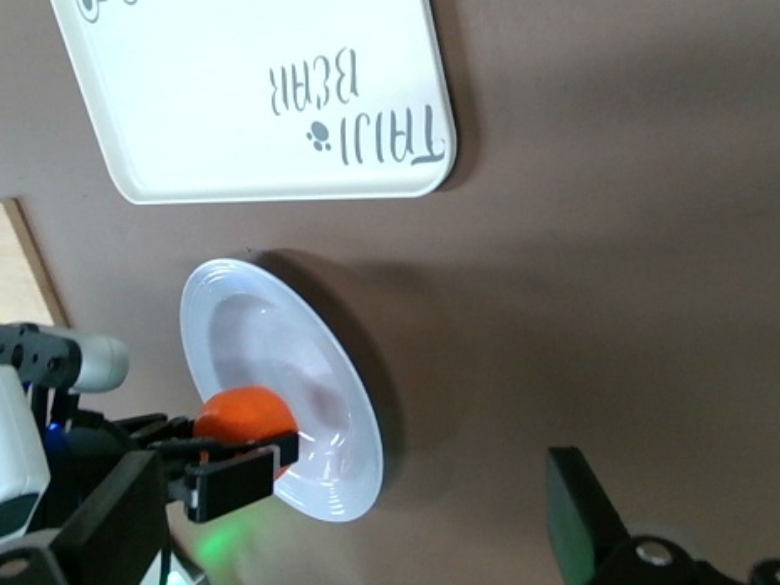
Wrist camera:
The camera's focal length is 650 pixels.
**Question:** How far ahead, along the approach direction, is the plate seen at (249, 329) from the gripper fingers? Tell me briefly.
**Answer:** Still 13.6 in.

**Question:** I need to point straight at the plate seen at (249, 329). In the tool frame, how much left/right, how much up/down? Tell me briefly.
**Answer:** You'd move 4.1 in left and 2.6 in down.

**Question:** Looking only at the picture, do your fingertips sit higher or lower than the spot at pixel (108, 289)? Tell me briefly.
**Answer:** In the picture, the fingertips appear lower than the spot at pixel (108, 289).

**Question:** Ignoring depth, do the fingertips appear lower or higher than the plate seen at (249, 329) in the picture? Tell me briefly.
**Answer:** The fingertips are lower in the picture.

